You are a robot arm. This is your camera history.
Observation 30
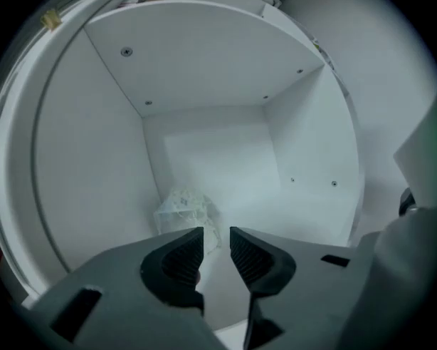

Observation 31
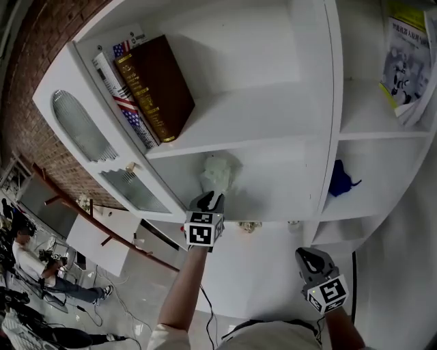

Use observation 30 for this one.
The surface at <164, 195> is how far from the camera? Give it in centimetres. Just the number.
24.6
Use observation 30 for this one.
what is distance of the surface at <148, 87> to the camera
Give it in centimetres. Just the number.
13.9
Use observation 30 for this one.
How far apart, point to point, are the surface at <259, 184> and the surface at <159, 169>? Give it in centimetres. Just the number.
29.4
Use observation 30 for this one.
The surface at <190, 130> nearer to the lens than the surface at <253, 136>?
Yes.
